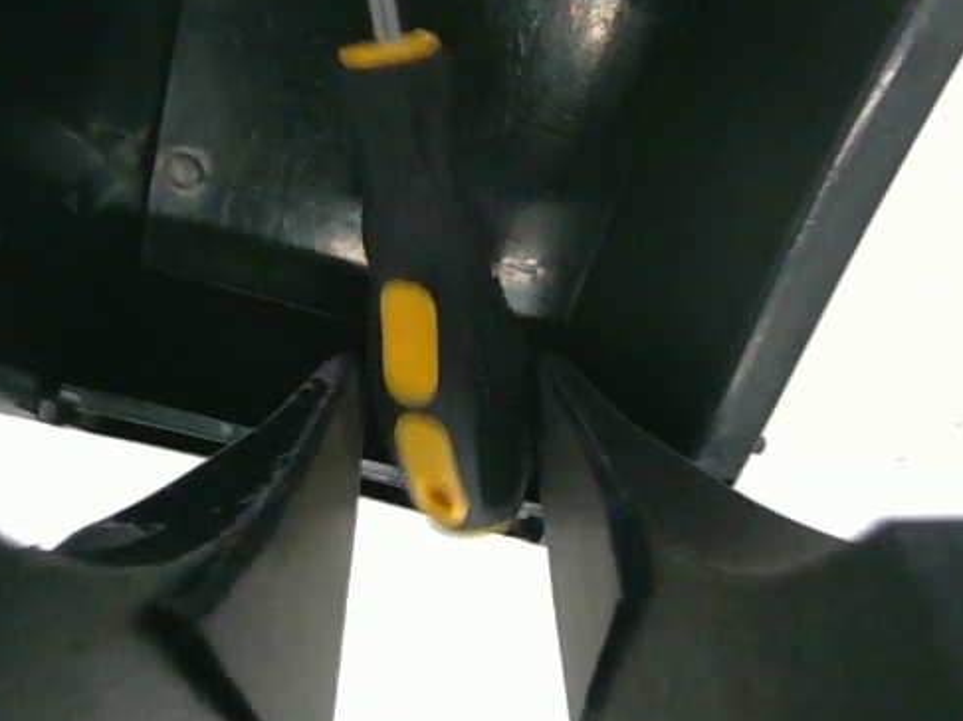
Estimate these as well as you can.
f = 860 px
**Question:** Nearest to the fingers out of the bin at column 34, row 86 and the screwdriver at column 419, row 236?
**Answer:** screwdriver

